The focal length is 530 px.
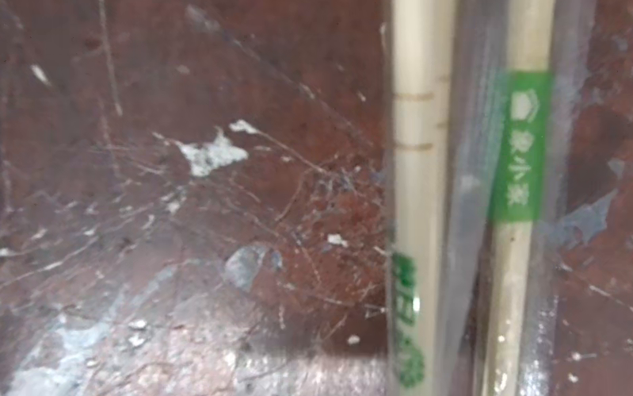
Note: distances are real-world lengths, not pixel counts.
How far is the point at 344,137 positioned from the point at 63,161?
0.177 feet

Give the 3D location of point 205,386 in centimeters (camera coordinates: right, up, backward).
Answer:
(-2.3, -3.8, -12.4)

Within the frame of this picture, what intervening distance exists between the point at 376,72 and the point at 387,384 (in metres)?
0.065

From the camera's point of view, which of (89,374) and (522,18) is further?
(89,374)

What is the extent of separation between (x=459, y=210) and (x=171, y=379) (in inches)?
2.79

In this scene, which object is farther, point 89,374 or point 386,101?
point 89,374

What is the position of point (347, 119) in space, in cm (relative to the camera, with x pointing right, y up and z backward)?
(0.7, 1.5, -10.5)

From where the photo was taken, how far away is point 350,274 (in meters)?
0.114

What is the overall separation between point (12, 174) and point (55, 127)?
13 mm

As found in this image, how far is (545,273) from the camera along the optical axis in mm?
108

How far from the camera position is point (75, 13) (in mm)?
105

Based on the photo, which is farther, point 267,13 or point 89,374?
point 89,374

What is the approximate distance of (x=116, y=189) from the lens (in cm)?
11.3

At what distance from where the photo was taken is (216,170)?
110 millimetres

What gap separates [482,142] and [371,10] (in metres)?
0.031

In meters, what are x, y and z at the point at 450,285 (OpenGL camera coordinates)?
(0.029, -0.017, -0.109)

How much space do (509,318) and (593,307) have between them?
2.2 centimetres

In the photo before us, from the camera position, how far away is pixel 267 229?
0.113 m

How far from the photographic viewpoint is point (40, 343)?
124 millimetres

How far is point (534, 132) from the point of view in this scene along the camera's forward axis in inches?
3.78

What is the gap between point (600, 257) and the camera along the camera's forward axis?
109 mm
